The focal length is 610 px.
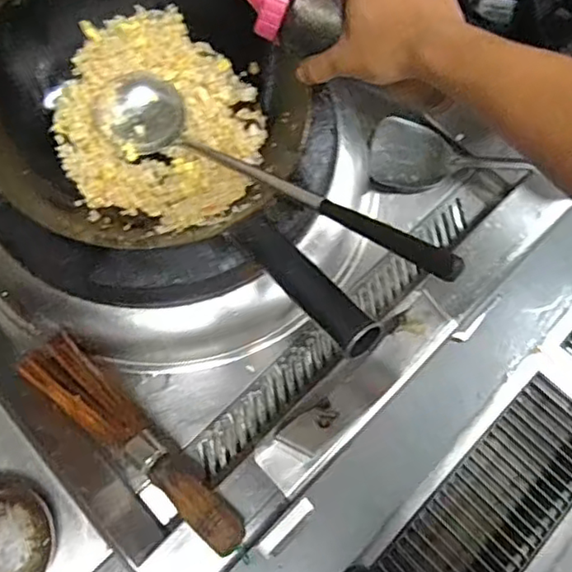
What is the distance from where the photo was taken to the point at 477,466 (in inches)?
53.62

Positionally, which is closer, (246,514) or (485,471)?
(246,514)

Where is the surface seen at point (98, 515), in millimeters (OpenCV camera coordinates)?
(-177, 215, 588)

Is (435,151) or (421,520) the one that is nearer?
(435,151)

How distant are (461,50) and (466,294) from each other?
32.4 centimetres

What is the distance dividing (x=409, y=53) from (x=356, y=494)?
3.623ft

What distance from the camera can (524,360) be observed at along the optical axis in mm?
1426

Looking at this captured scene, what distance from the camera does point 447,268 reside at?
47.1 centimetres

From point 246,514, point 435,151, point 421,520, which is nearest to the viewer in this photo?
point 246,514

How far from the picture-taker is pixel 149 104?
0.679m

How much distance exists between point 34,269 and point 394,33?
16.38 inches

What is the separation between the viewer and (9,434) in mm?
665

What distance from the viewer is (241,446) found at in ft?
2.038

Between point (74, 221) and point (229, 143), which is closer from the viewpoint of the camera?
point (74, 221)

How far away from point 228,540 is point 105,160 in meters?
0.397

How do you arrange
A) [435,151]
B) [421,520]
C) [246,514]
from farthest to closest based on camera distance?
[421,520] → [435,151] → [246,514]

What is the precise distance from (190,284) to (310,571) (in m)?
0.916

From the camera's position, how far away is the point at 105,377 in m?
0.607

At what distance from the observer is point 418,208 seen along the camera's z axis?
0.711 metres

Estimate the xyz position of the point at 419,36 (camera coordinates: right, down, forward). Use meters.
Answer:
(0.087, -0.162, 0.386)

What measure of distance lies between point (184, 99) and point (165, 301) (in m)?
0.244

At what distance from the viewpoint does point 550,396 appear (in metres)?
1.411

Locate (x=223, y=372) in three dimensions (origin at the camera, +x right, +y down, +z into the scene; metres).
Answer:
(-0.067, 0.092, 0.659)
